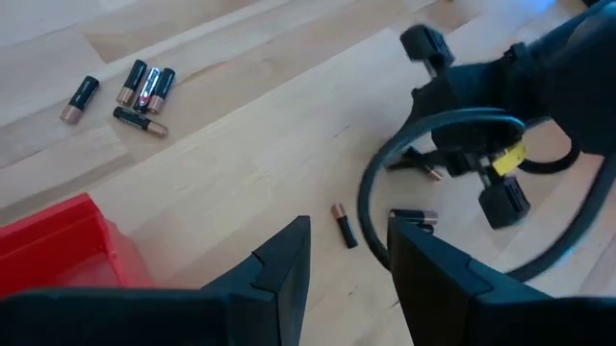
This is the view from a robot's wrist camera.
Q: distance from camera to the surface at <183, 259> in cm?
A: 25.2 cm
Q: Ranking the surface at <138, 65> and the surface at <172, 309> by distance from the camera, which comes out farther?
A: the surface at <138, 65>
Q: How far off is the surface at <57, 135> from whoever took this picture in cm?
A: 25.0 cm
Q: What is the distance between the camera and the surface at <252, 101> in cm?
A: 30.3 cm
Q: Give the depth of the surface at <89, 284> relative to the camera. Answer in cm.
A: 23.0 cm
